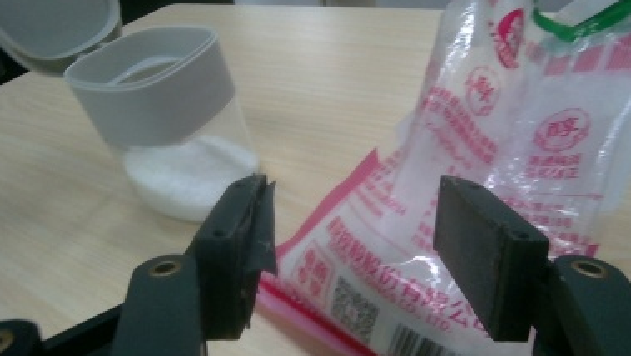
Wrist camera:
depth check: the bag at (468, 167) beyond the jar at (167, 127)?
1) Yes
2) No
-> 2)
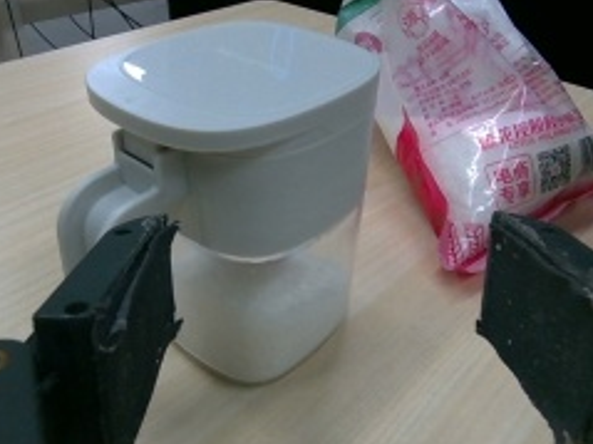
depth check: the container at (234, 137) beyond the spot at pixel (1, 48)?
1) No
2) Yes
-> 1)
